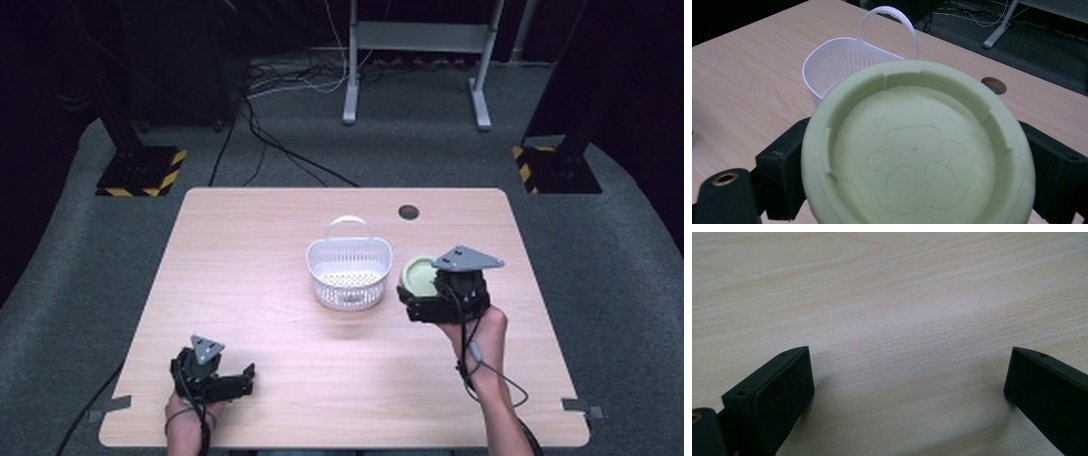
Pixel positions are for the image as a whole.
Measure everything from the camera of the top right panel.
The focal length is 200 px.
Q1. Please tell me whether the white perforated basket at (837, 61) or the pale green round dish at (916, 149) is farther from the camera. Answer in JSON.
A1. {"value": "white perforated basket"}

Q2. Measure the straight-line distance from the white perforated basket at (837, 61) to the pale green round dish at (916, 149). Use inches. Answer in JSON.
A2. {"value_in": 10.4}

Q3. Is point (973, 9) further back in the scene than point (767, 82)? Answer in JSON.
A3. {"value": true}

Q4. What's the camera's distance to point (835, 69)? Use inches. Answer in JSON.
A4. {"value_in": 12.2}

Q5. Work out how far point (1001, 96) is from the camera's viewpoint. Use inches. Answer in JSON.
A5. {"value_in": 14.9}

